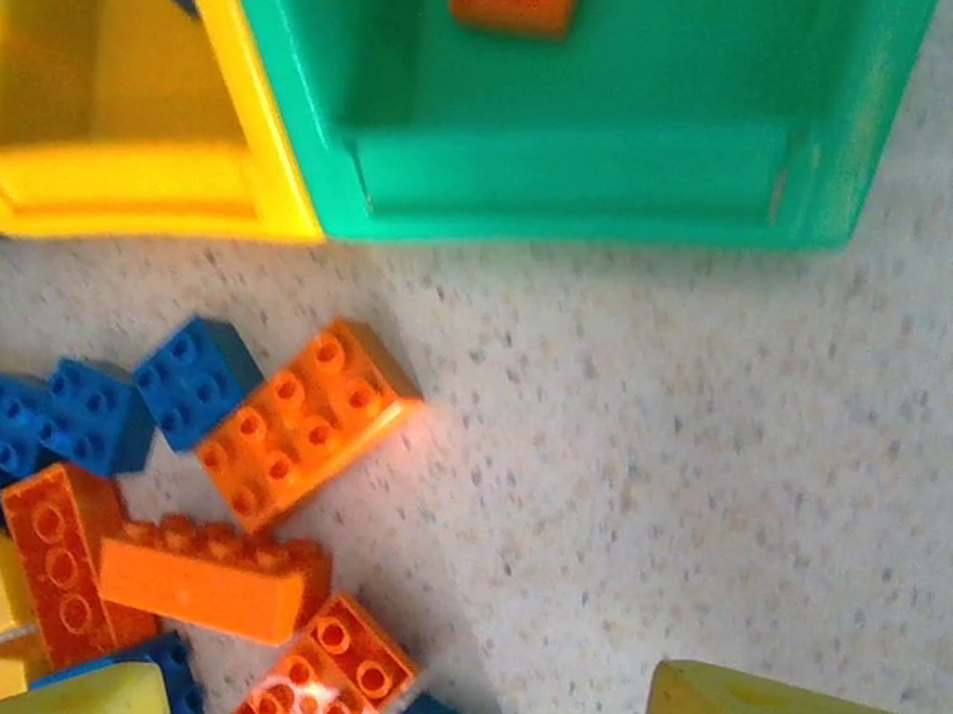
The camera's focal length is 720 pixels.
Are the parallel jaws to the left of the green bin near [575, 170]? yes
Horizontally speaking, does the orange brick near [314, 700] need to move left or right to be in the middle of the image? right
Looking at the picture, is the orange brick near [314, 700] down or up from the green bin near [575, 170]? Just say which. down
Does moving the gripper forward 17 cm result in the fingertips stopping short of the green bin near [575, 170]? no
